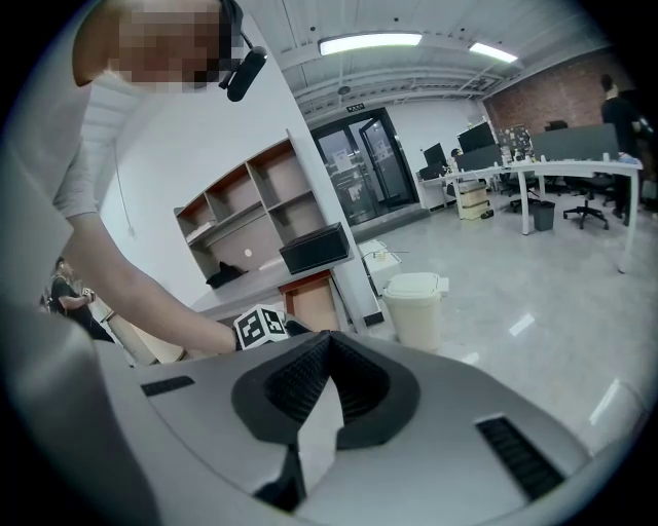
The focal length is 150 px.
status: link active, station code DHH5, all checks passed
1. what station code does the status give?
DHH5
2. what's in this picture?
a fisheye view of an office-like room, with someone's arm reaching in on the left next to a grey surface with a dark opening in it.
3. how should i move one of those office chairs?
roll it gently by the backrest
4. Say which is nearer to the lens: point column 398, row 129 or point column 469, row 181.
point column 469, row 181
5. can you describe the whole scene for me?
a person with a blurred face leans in from the left, wearing a white cube with black marker patterns near the wrist. behind them are wooden shelves, a cream-coloured bin and a dark-framed glass door. on the right there are white desks with monitors and office chairs, a brick wall and someone dressed in dark clothes.
